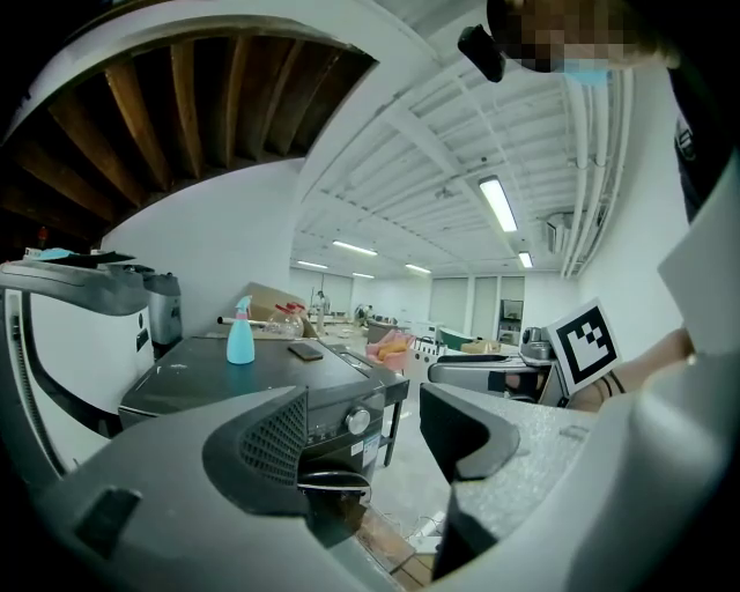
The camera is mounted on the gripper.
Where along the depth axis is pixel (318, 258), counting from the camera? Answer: About 5.79 m.
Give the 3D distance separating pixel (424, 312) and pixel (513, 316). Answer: About 2.74 m.
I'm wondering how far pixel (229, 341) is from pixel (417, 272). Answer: About 5.61 m.
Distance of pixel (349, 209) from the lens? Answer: About 2.92 m.
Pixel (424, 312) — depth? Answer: About 5.36 m.
